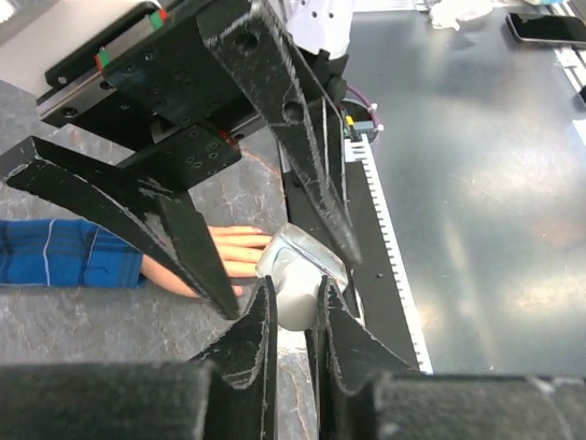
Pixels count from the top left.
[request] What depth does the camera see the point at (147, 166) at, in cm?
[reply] 19.5 cm
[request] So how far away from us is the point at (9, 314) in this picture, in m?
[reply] 0.470 m
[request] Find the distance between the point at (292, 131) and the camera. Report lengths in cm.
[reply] 16.7 cm
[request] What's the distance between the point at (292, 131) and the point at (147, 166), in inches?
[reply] 2.9 in
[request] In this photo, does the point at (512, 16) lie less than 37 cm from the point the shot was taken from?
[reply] no
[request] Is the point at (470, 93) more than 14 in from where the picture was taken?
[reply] yes
